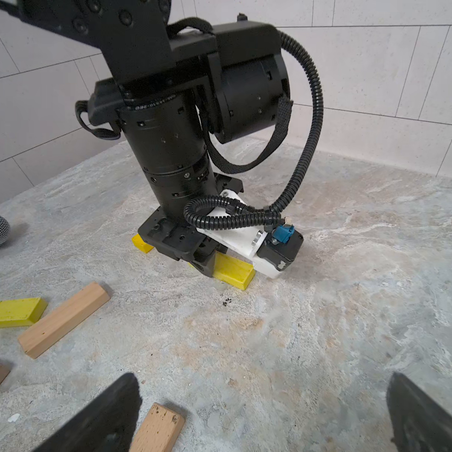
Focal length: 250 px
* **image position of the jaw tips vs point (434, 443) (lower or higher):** higher
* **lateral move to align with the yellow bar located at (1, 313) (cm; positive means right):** -31
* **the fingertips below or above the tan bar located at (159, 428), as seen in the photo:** above
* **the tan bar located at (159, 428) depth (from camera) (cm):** 21
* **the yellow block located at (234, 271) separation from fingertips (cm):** 22
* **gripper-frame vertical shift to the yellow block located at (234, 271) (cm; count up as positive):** -8
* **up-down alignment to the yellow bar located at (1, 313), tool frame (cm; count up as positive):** -12
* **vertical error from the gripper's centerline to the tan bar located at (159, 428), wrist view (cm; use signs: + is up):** -14
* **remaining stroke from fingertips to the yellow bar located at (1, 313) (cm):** 17
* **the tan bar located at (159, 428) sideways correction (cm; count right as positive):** -8
